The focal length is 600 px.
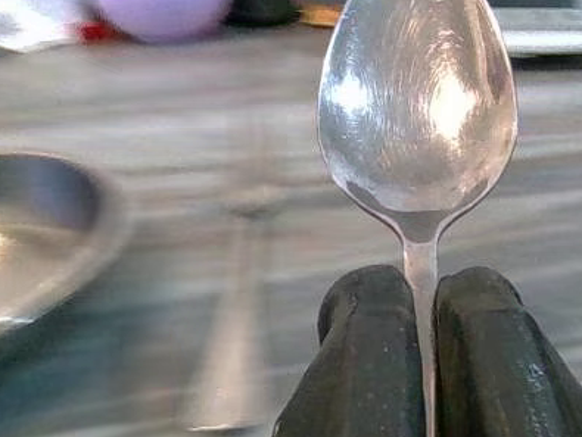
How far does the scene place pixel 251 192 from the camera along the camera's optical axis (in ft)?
0.987

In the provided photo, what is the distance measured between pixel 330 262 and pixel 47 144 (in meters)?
0.215

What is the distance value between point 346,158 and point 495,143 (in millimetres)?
31

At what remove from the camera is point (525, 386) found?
61mm

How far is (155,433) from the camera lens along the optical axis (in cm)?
17.2

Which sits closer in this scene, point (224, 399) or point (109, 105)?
point (224, 399)

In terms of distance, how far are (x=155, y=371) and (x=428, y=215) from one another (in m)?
0.114

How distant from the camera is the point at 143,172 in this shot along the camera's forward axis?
0.331 meters

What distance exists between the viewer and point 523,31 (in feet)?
1.564

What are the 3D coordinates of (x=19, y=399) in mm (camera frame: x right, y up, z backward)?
(-81, -55, -187)

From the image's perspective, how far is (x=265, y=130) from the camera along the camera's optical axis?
1.252ft

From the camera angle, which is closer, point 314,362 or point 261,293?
point 314,362

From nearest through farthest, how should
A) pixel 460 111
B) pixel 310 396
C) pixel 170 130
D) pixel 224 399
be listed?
pixel 310 396
pixel 460 111
pixel 224 399
pixel 170 130

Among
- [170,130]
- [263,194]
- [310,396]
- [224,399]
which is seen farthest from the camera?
[170,130]

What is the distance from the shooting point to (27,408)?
183mm

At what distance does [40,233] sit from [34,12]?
439mm

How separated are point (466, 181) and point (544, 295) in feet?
0.392

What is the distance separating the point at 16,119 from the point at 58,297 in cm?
27.4

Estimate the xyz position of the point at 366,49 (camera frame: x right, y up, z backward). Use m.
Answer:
(0.016, 0.036, -0.128)

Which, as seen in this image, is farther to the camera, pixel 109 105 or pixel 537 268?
pixel 109 105

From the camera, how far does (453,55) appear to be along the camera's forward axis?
0.123 metres

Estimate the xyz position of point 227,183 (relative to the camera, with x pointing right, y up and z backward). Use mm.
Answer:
(-31, 18, -314)

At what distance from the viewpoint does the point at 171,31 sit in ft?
1.934
